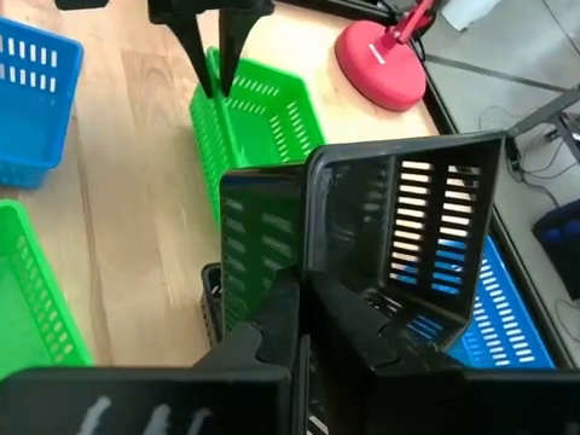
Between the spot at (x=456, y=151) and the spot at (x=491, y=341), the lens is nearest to the spot at (x=456, y=151).
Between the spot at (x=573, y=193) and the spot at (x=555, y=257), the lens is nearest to the spot at (x=555, y=257).
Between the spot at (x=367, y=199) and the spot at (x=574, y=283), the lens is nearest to the spot at (x=367, y=199).
